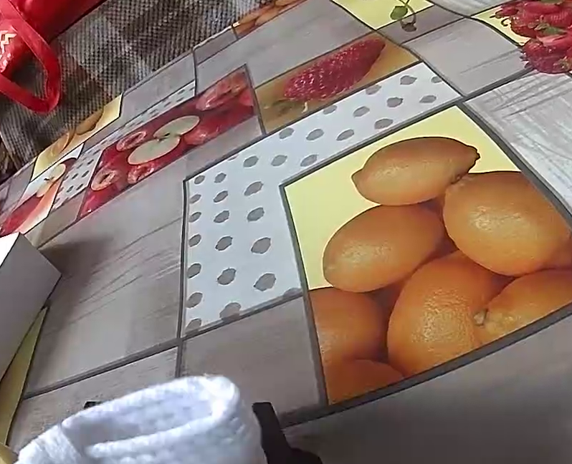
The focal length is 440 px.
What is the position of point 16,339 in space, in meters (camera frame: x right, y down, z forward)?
(-0.159, 0.062, 0.222)

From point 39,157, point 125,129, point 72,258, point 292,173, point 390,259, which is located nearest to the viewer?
point 390,259

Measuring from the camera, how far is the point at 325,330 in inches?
5.75

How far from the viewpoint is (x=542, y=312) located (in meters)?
0.113

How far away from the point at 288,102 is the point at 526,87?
147 mm

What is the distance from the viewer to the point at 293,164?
224 mm

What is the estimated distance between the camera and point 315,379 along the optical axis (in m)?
0.134

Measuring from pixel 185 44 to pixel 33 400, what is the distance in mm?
549

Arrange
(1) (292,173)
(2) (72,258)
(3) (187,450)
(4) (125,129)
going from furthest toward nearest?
1. (4) (125,129)
2. (2) (72,258)
3. (1) (292,173)
4. (3) (187,450)

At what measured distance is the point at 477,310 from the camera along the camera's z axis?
12.4 cm

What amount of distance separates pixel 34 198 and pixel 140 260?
10.90 inches

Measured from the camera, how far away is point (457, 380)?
11.2cm

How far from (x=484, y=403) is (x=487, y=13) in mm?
245

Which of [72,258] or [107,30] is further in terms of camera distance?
[107,30]

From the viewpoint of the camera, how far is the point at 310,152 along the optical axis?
0.738 feet

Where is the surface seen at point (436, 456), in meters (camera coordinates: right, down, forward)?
(0.042, 0.055, 0.100)

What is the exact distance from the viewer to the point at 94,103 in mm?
634

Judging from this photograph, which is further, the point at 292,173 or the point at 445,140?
the point at 292,173

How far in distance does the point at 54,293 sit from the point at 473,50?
0.292 m

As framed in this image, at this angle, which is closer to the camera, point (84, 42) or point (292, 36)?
point (292, 36)

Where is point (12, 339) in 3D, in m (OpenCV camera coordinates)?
(-0.160, 0.061, 0.219)

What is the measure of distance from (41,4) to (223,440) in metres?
0.654

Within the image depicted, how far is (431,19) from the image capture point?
27.1cm
